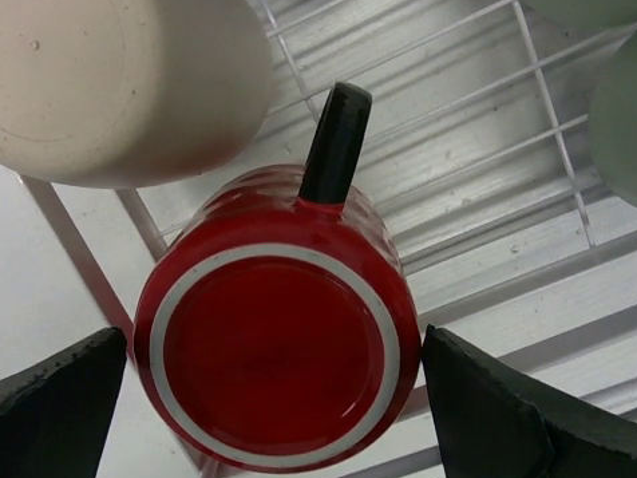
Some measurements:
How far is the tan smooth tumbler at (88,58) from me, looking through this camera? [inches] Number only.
4.1
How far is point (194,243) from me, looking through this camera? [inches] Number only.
5.2
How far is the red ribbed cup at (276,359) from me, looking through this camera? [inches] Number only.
5.4
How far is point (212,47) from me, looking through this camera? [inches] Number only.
5.0
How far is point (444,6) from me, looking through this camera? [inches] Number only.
9.5
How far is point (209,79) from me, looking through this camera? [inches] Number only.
4.9
